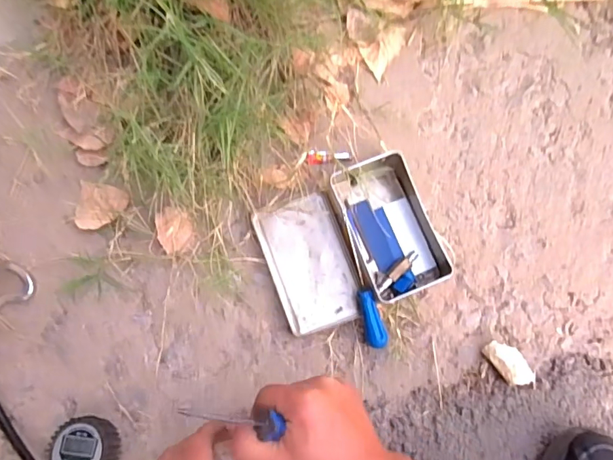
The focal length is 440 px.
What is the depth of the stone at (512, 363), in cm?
55.4
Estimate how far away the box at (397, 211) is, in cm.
57.2
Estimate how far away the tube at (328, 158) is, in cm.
58.9
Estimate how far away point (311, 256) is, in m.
0.559
